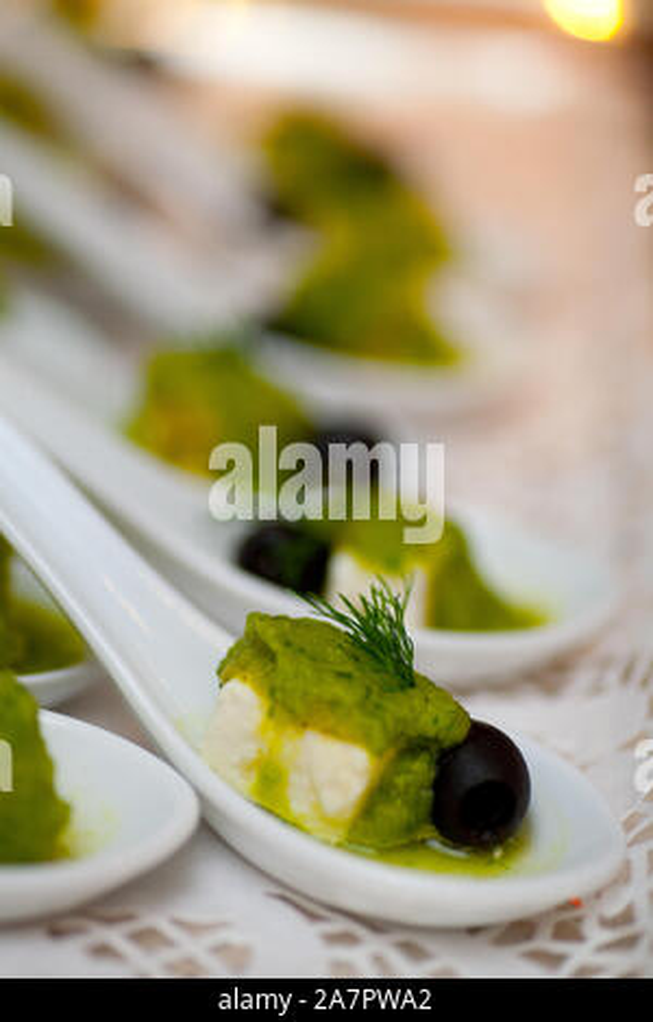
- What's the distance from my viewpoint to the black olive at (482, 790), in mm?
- 236mm
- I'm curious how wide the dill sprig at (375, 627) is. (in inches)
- 0.6in
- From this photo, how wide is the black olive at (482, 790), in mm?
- 16mm
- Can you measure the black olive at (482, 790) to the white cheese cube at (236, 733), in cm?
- 3.5cm
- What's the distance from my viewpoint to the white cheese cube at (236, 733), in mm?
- 244mm
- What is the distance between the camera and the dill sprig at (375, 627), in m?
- 0.249m
